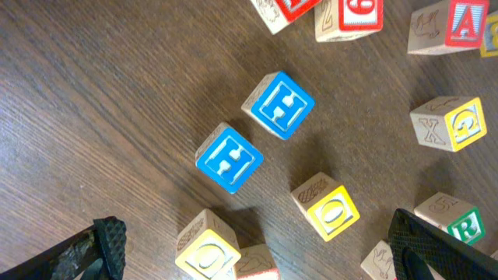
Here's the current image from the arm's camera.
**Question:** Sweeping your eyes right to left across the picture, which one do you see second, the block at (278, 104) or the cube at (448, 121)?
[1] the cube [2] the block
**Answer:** [2] the block

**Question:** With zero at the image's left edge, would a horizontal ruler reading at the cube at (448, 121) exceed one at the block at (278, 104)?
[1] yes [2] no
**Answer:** [1] yes

